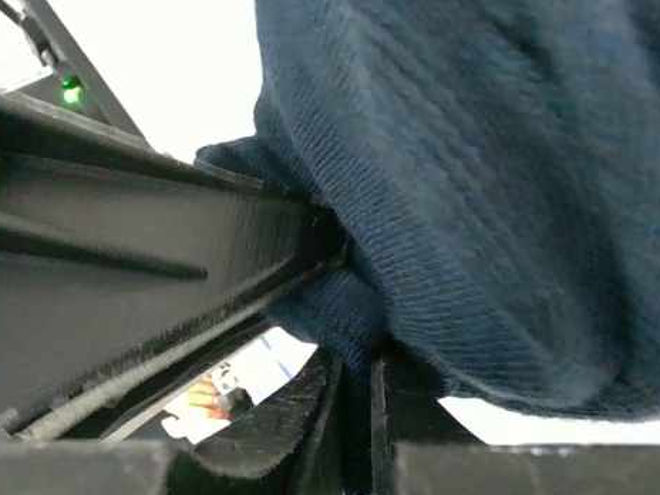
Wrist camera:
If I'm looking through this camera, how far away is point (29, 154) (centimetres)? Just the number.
12.0
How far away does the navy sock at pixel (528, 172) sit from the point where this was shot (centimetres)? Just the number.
9.2
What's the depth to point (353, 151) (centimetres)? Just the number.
9.8
